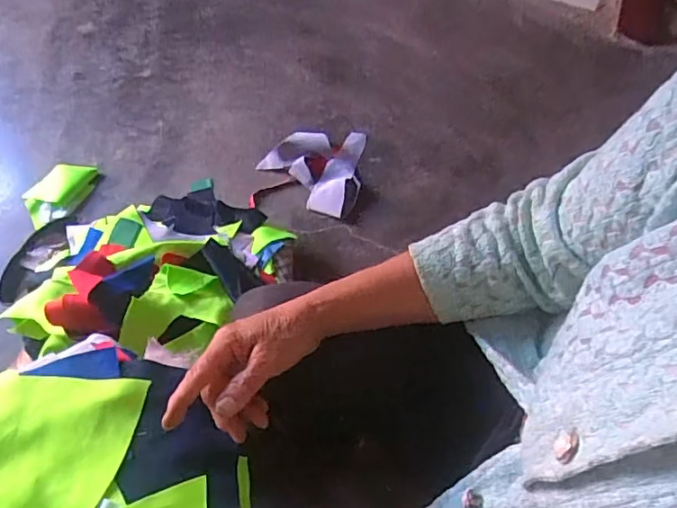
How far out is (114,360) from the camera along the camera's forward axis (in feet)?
1.66

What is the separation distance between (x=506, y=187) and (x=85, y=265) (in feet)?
2.71

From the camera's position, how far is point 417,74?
53.95 inches

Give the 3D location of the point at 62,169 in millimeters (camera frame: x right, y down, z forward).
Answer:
(-603, -184, 1179)

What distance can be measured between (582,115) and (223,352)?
106.0cm

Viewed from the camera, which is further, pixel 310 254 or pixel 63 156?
pixel 63 156

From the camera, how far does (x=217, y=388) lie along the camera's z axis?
1.449 ft

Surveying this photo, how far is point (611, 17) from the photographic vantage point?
4.406 ft

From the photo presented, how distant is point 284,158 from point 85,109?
562mm

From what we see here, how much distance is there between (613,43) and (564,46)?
0.315ft

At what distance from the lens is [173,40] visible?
152.1 cm

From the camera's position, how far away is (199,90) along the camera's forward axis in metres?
1.37

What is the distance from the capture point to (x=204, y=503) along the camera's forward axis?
0.44 m

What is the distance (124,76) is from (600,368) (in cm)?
140.5

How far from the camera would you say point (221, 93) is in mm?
1365

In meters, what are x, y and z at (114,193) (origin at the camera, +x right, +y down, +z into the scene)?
(-0.496, -0.133, 1.204)

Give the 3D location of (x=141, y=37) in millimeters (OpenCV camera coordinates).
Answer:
(-545, -594, 1539)

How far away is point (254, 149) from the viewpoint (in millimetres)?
1272

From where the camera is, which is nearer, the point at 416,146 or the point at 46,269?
the point at 46,269

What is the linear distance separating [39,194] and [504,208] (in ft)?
3.45

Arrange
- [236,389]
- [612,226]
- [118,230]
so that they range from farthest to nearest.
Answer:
[118,230]
[236,389]
[612,226]

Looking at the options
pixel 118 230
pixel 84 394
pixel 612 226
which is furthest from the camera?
pixel 118 230

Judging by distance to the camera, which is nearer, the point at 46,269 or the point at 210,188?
the point at 46,269
